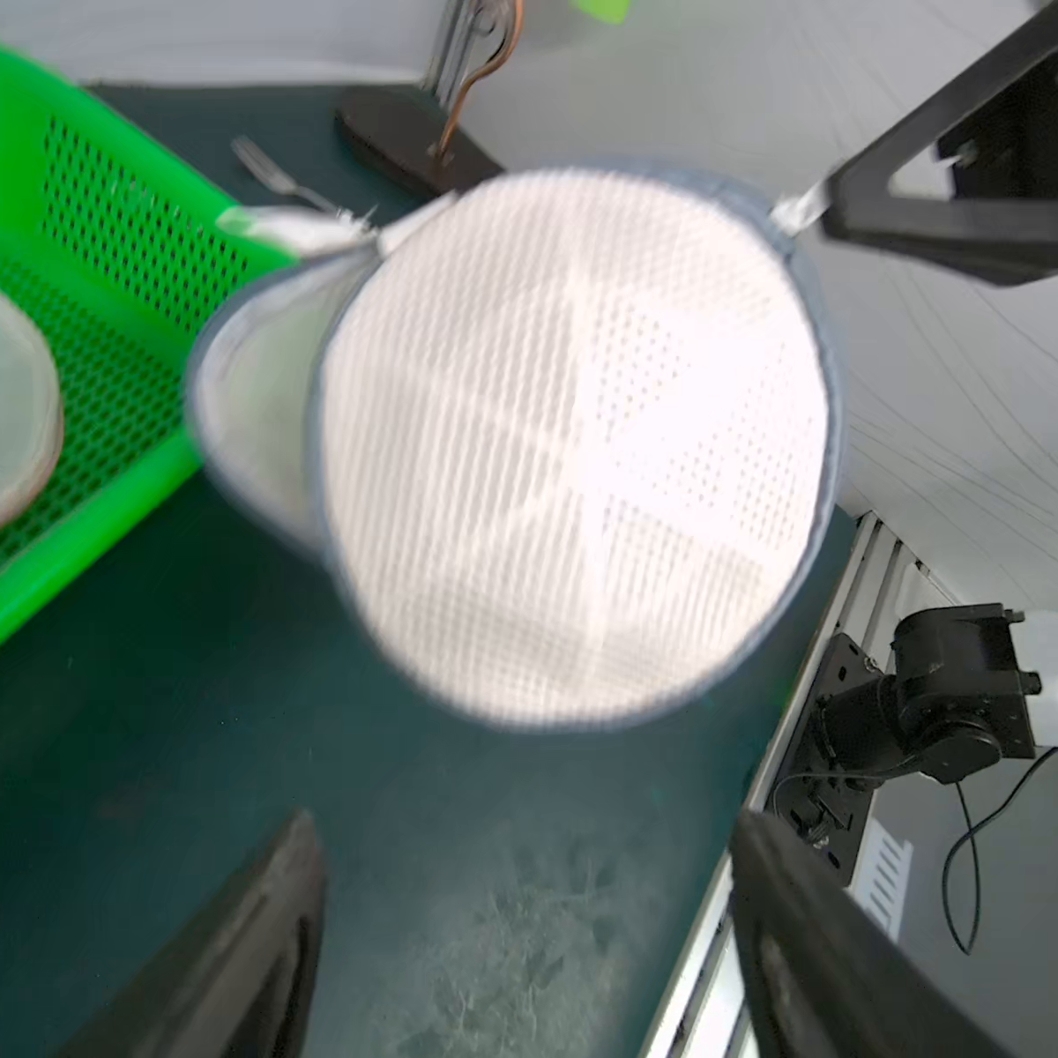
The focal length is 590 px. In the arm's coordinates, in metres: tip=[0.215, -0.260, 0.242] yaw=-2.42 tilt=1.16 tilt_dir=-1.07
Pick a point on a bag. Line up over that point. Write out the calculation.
Bag: pixel (573, 440)
Going straight down, the gripper lands at: (298, 936)
Error right in the image ≈ 0.009 m
Error up in the image ≈ 0.081 m
Image right, in the arm's axes = (cos(yaw), sin(yaw)) = (cos(-2.42), sin(-2.42)) = (-0.751, -0.661)
Image up, in the arm's axes = (-sin(yaw), cos(yaw)) = (0.661, -0.751)
Move = error right × image right + error up × image up = 0.009 × (-0.751, -0.661) + 0.081 × (0.661, -0.751) = (0.047, -0.067) m
Goal = tip + move = (0.215, -0.260) + (0.047, -0.067) = (0.262, -0.327) m
Distance to move = √(0.047² + (-0.067)²) = 0.082 m
Lined up to begin with (within 0.02 m)? 0.082 ≥ 0.02, so no
